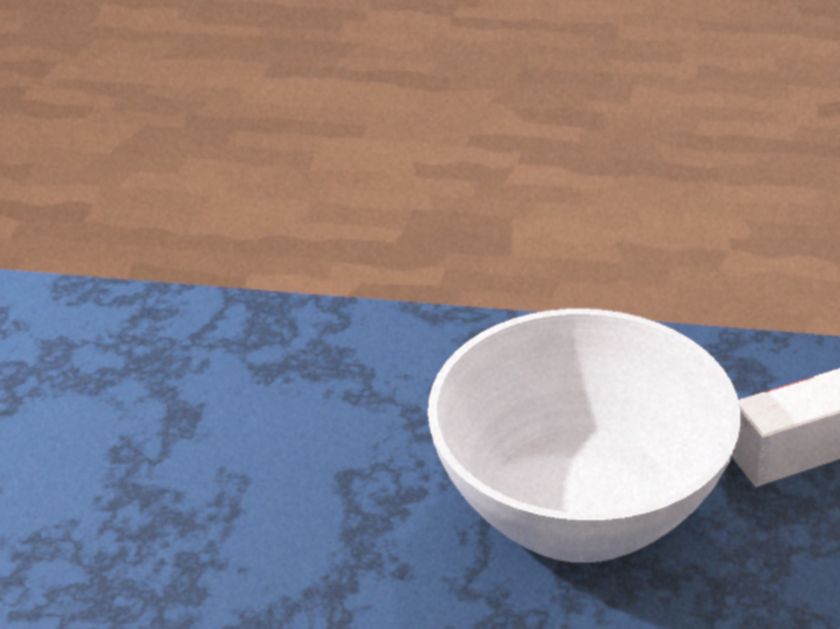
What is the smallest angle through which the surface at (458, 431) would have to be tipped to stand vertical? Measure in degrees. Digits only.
25
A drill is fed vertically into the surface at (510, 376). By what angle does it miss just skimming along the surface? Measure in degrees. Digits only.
25
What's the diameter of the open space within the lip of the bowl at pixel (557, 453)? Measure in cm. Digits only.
10
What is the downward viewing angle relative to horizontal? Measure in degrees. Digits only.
38
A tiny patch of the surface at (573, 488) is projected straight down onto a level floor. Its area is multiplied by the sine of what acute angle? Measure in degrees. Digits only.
90
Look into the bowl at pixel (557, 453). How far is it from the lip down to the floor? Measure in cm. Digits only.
4
